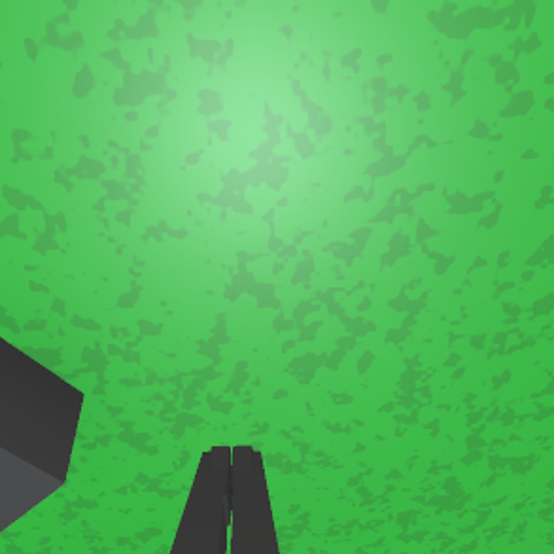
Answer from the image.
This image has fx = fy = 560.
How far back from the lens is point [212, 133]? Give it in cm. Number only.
16.2

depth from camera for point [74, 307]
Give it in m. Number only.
0.181

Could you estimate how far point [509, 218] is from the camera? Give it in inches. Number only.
7.4

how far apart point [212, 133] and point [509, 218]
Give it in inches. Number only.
3.9

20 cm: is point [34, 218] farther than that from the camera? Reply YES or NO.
NO

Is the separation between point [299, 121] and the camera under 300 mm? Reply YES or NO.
YES

